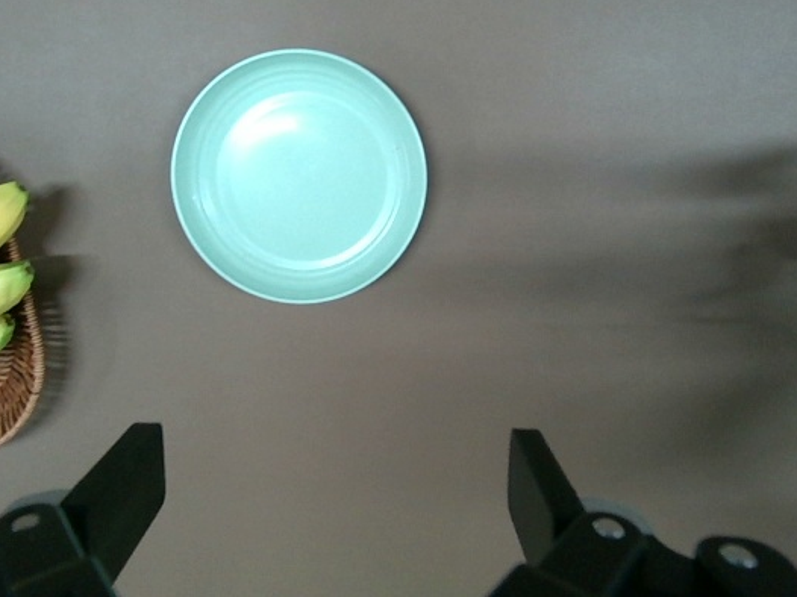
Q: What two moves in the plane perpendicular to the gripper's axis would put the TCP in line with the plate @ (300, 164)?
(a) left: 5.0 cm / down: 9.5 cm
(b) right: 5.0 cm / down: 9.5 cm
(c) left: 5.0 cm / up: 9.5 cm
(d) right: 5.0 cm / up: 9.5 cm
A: (c)
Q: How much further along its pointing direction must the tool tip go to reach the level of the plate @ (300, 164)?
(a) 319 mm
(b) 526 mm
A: (a)
